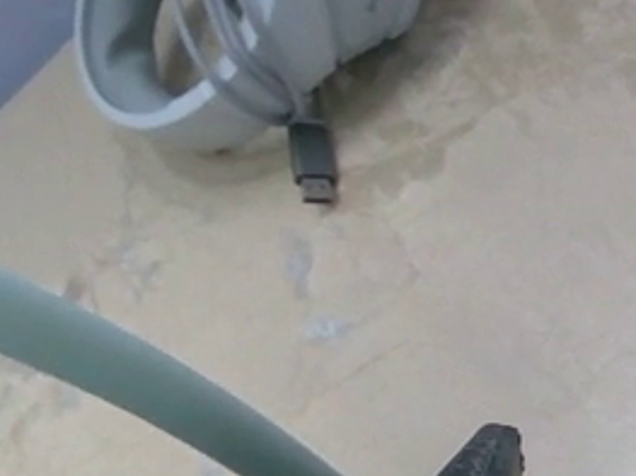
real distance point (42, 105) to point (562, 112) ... 35.2 cm.
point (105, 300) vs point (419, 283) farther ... Point (105, 300).
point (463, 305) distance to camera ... 40.6 cm.
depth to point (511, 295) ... 39.3 cm.
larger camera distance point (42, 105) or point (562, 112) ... Point (42, 105).
